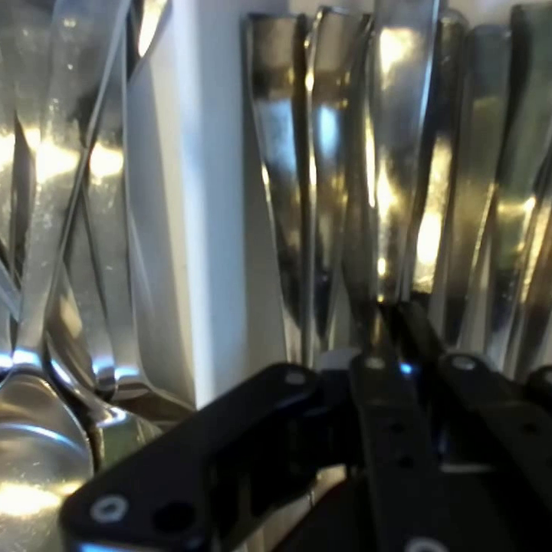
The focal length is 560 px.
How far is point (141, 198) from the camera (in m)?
0.182
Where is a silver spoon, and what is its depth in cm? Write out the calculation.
Position in the image: (487, 41)
Opposite edges: (453, 184), (493, 188)
Span in the image = √((493 - 453)² + (188 - 184)²) = 40 px
Actual span ≈ 1.2 cm
Depth = focal length × actual span / span in the image = 560 × 1.2 / 40 = 16.8 cm
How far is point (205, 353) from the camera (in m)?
0.155
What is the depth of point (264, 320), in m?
0.185
